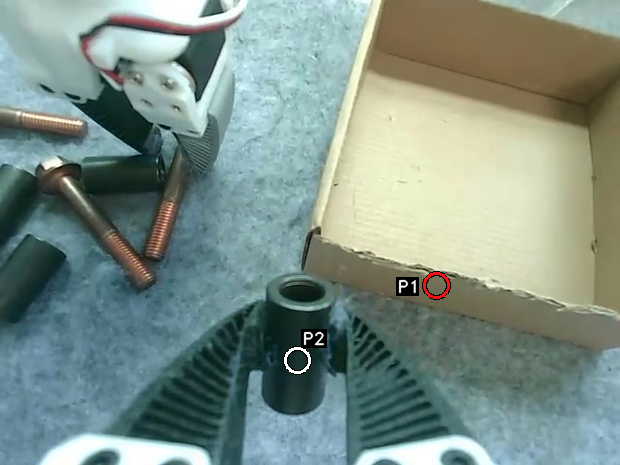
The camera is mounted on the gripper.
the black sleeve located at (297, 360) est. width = 0.7 inches
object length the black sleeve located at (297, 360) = 1.5 inches
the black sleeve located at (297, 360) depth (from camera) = 4.4 inches
